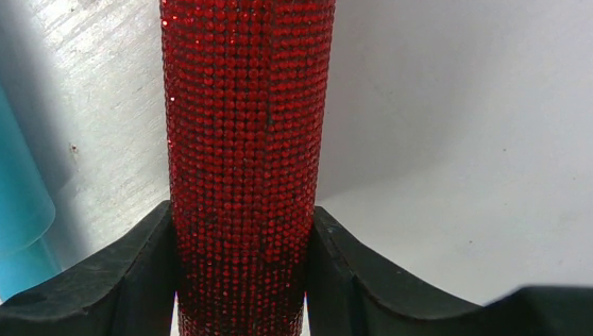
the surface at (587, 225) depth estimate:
17.9 centimetres.
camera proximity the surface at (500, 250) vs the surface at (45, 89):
The surface at (45, 89).
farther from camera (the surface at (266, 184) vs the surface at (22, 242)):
The surface at (22, 242).
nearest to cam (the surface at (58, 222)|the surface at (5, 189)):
The surface at (5, 189).
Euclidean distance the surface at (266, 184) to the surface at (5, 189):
7.5 centimetres.
